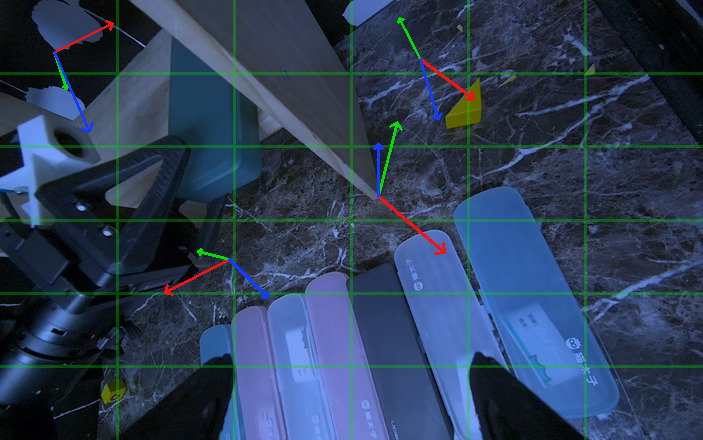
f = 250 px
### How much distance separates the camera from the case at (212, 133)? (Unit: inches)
6.6 inches

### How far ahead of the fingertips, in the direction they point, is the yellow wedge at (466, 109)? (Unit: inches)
10.8 inches

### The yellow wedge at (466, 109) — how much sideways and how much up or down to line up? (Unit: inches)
right 5.7 inches / up 2.8 inches

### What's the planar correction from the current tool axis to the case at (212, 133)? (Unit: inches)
left 3.7 inches / up 2.6 inches

